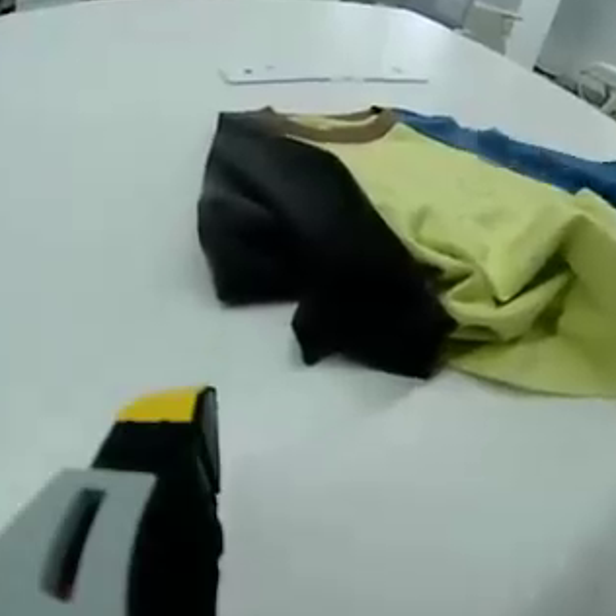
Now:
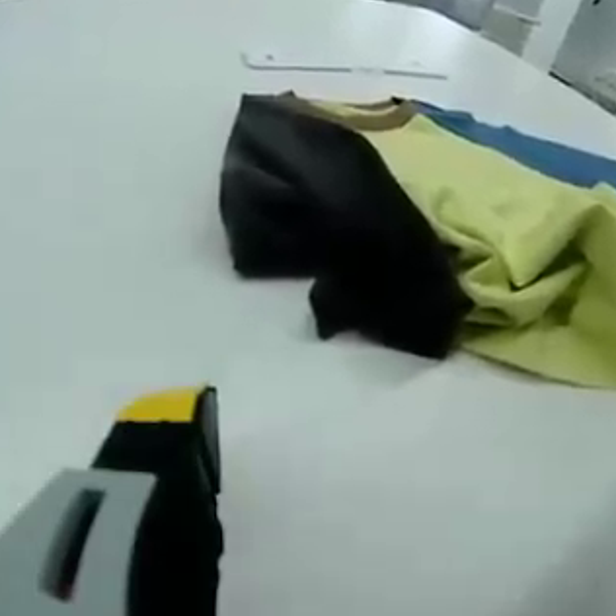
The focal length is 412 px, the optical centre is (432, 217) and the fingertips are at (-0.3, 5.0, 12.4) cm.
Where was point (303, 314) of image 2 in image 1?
[288, 341]
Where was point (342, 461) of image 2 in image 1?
[333, 483]
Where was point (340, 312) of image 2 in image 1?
[324, 337]
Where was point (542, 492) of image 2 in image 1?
[536, 504]
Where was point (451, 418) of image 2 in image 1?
[441, 435]
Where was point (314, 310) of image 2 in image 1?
[298, 337]
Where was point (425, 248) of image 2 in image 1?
[404, 272]
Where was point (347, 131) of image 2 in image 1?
[322, 152]
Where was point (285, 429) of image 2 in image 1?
[276, 454]
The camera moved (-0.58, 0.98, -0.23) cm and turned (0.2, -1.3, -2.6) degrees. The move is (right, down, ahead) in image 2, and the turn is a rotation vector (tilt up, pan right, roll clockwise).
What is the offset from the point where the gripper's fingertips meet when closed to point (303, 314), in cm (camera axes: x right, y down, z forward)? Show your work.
Match in image 1: (288, 341)
Lens distortion: too large to triangulate
Estimated depth ~ 18.7 cm
Right of the camera ~ -6.2 cm
Down from the camera ~ 4.7 cm
Offset = (right, down, depth) - fingertips = (-6.2, 4.7, 18.7) - (-0.3, 5.0, 12.4) = (-5.9, -0.3, 6.3) cm
Between the fingers? no
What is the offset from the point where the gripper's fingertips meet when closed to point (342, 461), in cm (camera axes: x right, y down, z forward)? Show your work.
Match in image 1: (333, 483)
Lens distortion: too large to triangulate
Estimated depth ~ 13.6 cm
Right of the camera ~ -3.5 cm
Down from the camera ~ 9.4 cm
Offset = (right, down, depth) - fingertips = (-3.5, 9.4, 13.6) - (-0.3, 5.0, 12.4) = (-3.2, 4.4, 1.2) cm
Between the fingers? no
